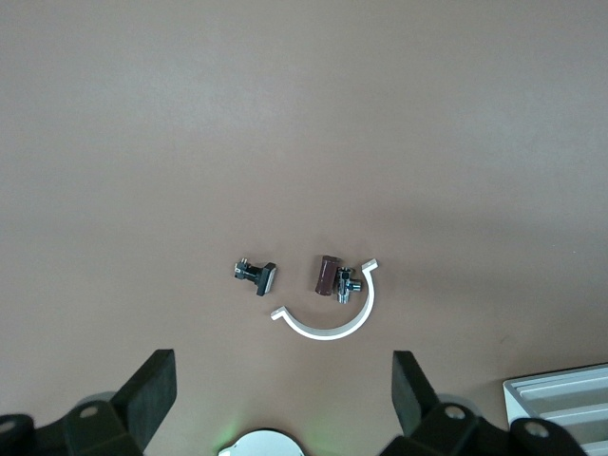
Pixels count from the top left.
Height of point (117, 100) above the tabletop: 0 mm.
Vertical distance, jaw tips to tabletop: 443 mm.
